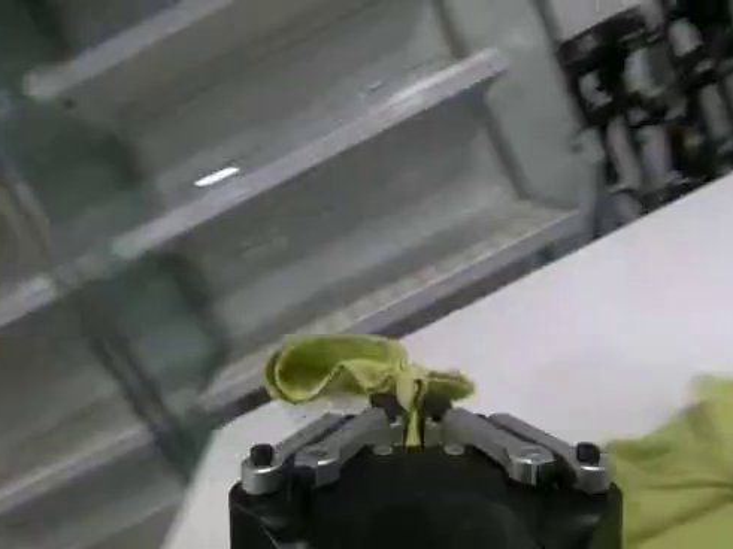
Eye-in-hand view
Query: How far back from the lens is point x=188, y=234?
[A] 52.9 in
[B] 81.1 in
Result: A
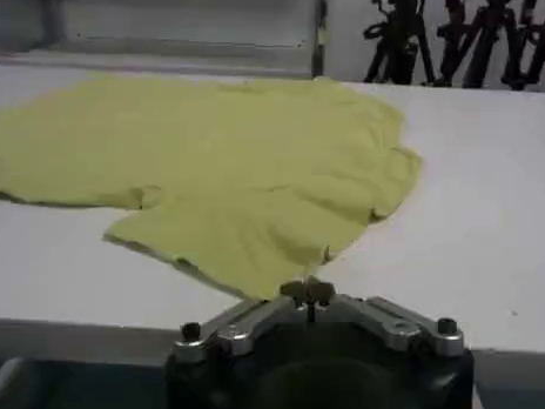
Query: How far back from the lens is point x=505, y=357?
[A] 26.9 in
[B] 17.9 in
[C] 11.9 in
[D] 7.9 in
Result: D
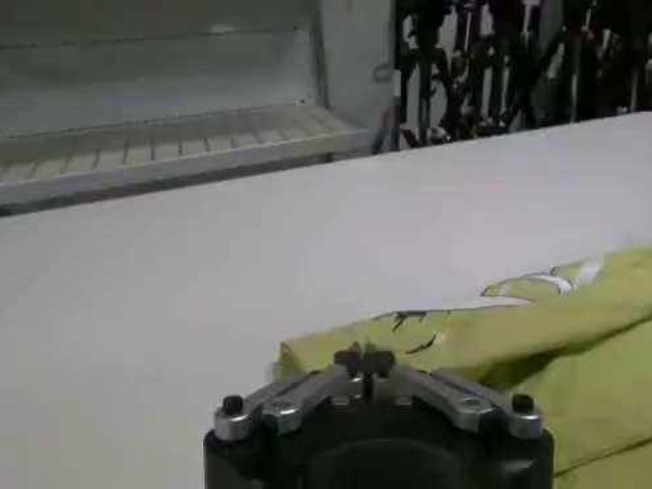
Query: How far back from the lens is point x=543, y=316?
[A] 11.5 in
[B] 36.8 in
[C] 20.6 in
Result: A
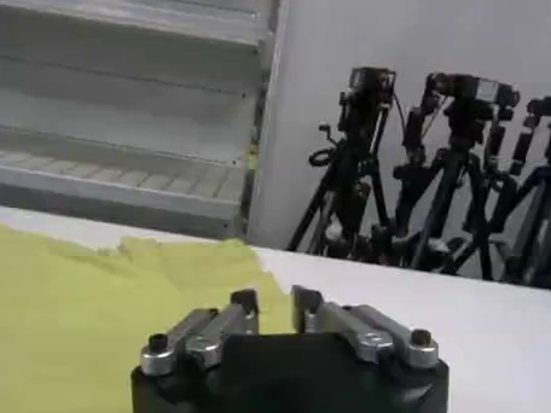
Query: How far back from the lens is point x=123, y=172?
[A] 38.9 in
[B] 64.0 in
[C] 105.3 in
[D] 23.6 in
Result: A
